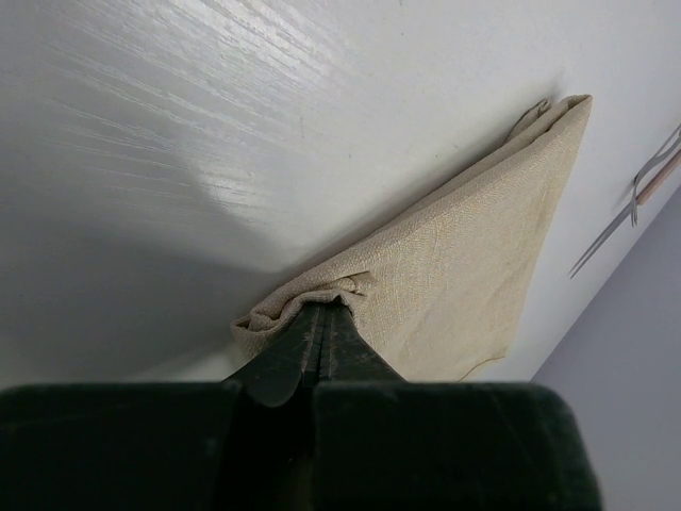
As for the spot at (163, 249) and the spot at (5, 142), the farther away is the spot at (163, 249).
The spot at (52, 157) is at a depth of 3.0 in.
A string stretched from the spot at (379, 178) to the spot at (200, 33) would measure 3.0 in.
